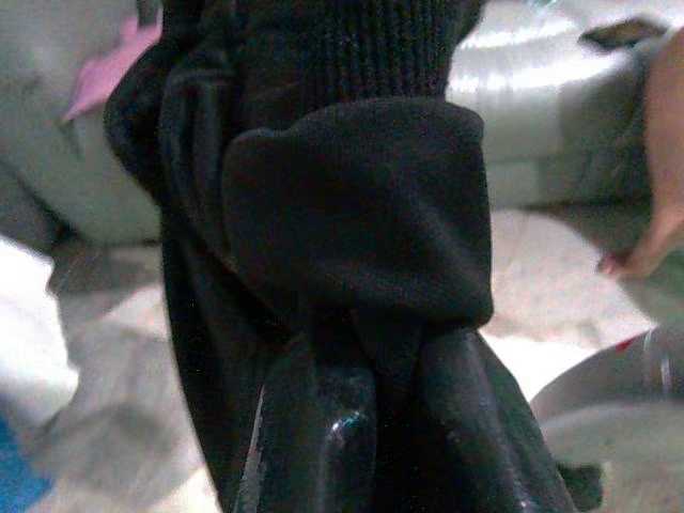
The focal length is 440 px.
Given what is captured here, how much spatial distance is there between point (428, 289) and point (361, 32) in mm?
41

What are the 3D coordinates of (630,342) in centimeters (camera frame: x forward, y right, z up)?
(33.7, 22.7, -6.7)

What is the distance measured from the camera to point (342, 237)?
0.210ft

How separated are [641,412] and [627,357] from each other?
3.9cm

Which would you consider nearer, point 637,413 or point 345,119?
point 345,119

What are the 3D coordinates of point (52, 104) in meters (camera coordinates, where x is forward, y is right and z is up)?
(0.797, -0.544, 0.289)

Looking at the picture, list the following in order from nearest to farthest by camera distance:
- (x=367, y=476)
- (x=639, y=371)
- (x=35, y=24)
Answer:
(x=367, y=476)
(x=639, y=371)
(x=35, y=24)

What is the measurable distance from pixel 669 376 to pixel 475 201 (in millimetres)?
309

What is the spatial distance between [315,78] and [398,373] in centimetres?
5.0

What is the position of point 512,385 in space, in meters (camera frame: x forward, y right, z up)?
(0.062, 0.025, -0.018)

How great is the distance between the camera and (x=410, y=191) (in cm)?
6.0

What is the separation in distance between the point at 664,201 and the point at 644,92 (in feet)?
0.76

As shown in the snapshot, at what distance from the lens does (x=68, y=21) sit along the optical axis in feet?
2.88

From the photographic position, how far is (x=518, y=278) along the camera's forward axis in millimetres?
1046

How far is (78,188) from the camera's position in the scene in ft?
3.03

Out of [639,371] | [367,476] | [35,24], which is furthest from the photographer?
[35,24]

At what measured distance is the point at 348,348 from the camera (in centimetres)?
6.3

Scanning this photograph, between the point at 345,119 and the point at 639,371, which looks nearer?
the point at 345,119

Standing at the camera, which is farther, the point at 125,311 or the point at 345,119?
the point at 125,311

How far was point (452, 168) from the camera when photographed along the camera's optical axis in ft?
0.20

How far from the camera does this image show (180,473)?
79.8 cm

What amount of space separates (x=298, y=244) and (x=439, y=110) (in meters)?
0.03

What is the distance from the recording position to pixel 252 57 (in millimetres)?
94
